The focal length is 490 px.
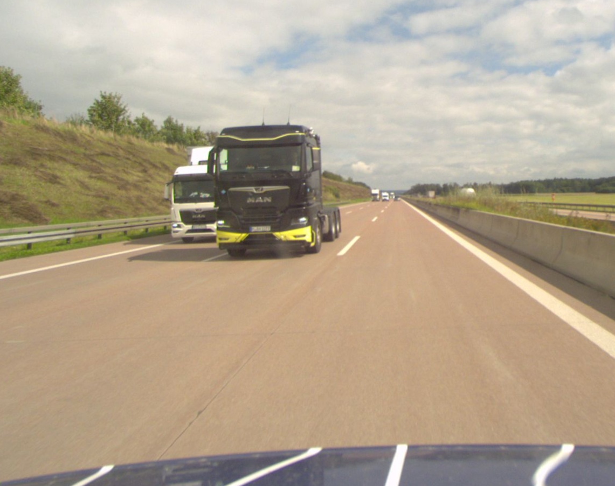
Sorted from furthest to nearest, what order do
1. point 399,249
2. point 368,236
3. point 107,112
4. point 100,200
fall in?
point 107,112 → point 100,200 → point 368,236 → point 399,249

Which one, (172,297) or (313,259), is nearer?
(172,297)

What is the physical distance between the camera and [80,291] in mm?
10877

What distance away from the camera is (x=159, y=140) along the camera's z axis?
2596 inches

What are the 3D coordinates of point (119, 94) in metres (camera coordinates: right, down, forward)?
(-19.80, -16.63, 58.07)

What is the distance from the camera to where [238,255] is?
1428 centimetres

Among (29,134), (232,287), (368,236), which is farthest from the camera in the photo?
(29,134)

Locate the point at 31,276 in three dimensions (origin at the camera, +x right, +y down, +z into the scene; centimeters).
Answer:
(-659, 74, 1395)

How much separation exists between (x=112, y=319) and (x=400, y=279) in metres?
4.90

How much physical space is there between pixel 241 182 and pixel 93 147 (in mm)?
33826

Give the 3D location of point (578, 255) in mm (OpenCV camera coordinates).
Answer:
(4757, 235, 7873)

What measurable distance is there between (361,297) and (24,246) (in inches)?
564

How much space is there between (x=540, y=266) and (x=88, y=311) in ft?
27.2

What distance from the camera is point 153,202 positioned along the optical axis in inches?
1526

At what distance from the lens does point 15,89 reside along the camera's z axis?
4537 centimetres

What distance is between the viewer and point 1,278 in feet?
44.3

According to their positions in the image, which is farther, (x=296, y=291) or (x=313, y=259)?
(x=313, y=259)

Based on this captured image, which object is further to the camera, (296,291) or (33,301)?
(33,301)

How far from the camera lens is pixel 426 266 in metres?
10.8

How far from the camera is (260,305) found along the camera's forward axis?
8159 mm

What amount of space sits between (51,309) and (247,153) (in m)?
7.12

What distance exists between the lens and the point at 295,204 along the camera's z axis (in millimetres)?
12744

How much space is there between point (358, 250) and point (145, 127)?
56.8 m
